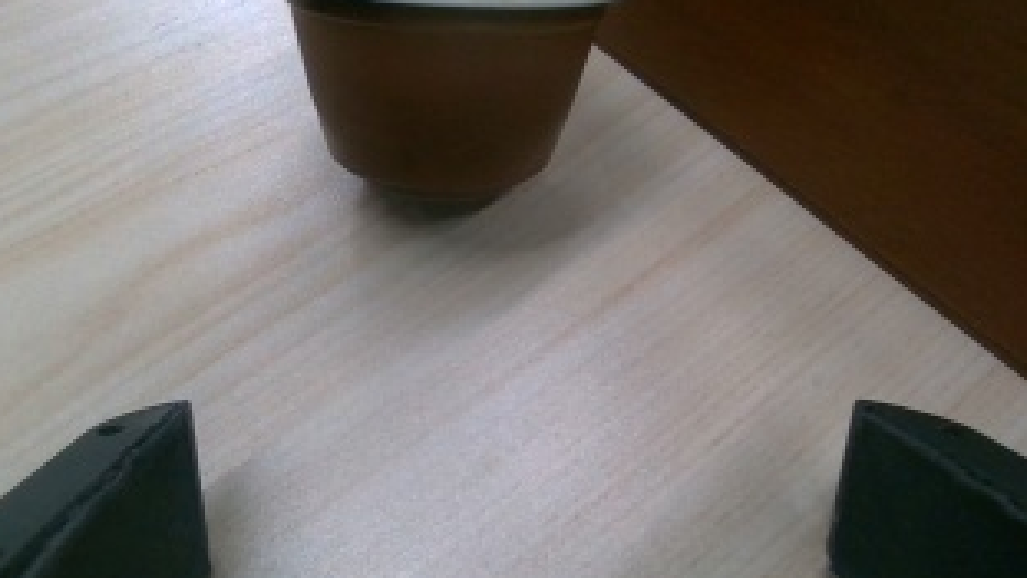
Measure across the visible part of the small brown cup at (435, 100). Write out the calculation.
Physical span ~ 3.9 cm
Edge pixels: (315, 96), (569, 105)
Span in pixels = sqrt((569 - 315)**2 + (105 - 96)**2) = 254 px
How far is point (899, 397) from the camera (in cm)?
11.4
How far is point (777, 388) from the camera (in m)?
0.115
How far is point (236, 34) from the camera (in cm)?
15.4
